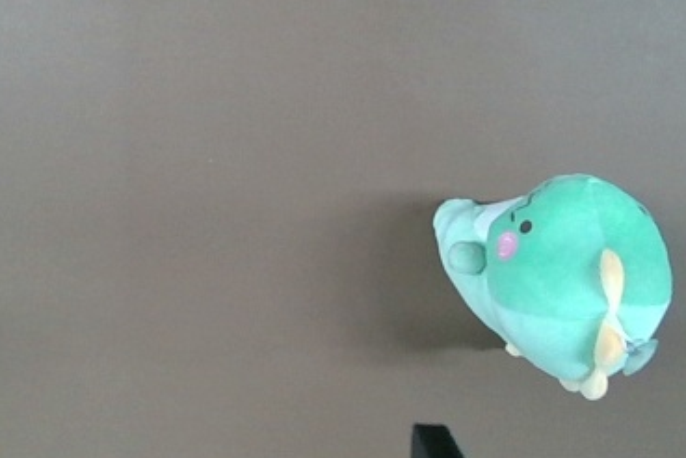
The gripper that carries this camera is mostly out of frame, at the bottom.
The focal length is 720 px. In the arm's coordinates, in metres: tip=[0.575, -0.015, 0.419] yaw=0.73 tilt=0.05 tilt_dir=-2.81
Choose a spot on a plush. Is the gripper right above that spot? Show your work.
Plush: at (560, 269)
Spot straight below the gripper: (258, 202)
Error right in the picture ~ 0.176 m
Error up in the picture ~ -0.016 m
Picture right, in the arm's axes = (cos(yaw), sin(yaw)) = (cos(0.73), sin(0.73)) = (0.745, 0.667)
Picture up, in the arm's axes = (-sin(yaw), cos(yaw)) = (-0.667, 0.745)
Move = error right * picture right + error up * picture up = 0.176 * (0.745, 0.667) + (-0.016) * (-0.667, 0.745) = (0.142, 0.105) m
New position = tip + move = (0.575, -0.015) + (0.142, 0.105) = (0.717, 0.090) m
Length of the move = sqrt(0.142**2 + 0.105**2) = 0.177 m
Lined up (within 0.02 m)? 0.177 >= 0.02, so no
